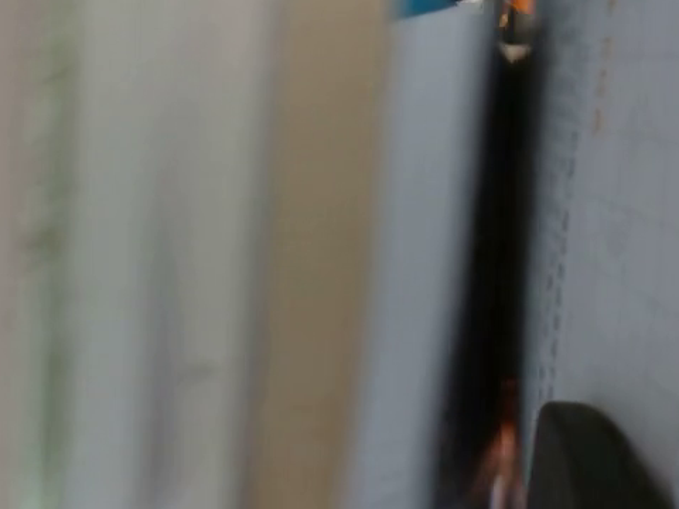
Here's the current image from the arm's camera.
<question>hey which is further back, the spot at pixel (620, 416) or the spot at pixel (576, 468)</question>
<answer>spot at pixel (620, 416)</answer>
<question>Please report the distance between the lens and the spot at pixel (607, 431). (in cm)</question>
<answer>10.2</answer>
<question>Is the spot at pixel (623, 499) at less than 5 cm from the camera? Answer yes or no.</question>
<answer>No</answer>
